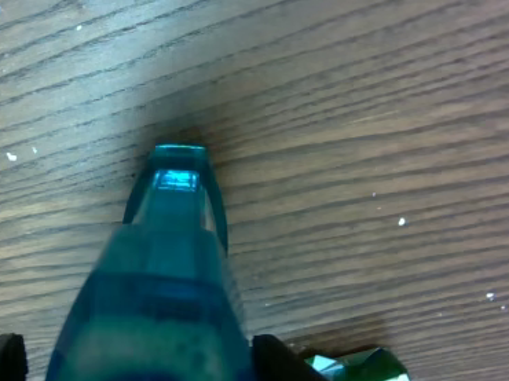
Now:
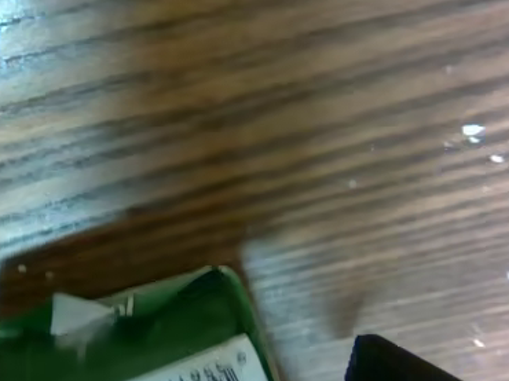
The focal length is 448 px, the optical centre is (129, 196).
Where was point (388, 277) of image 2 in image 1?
[460, 359]
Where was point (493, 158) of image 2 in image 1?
[502, 306]
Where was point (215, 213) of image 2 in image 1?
[378, 324]
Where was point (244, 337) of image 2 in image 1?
[404, 374]
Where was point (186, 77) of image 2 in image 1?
[372, 270]
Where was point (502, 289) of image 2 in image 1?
out of view
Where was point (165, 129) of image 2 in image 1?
[361, 289]
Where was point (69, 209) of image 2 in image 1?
[316, 319]
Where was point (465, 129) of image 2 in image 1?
[487, 294]
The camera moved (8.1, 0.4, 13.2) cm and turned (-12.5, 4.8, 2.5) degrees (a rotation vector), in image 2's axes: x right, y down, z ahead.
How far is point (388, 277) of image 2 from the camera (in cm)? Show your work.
In image 1: (460, 359)
Lens distortion: small
Corrected for the turn = (460, 359) rotated by (12.5, -4.8, -2.5) degrees = (395, 237)
Parallax in y = 237 - 277 = -40 px
Pixels from centre = 237 - 196 = 41 px
Depth = (focal length × move down - pixels from centre × move ahead) / parallax = (448 × 0.4 - 41 × 13.2) / (-40) = (179.2 - 541.2) / (-40) = -362 / (-40) = 9.1 cm
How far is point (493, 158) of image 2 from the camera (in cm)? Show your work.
In image 1: (502, 306)
Lens distortion: too large to triangulate
Depth ≈ 8.3 cm
